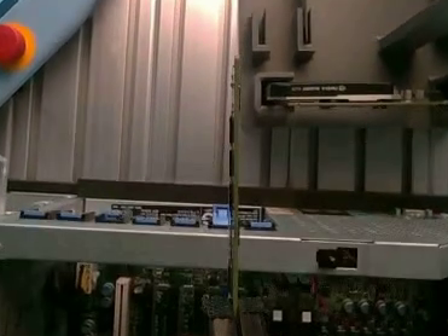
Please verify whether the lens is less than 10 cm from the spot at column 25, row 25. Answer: no
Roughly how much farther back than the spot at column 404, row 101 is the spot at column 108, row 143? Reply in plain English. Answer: The spot at column 108, row 143 is 7.0 cm farther back.
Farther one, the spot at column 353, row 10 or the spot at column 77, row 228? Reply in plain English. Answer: The spot at column 353, row 10 is the farther one.
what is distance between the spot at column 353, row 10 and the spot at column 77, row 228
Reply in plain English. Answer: Around 29.2 cm.
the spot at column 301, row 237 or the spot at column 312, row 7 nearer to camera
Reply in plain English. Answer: The spot at column 301, row 237.
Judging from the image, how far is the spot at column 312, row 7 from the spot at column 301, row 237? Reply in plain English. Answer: Around 23.0 cm.
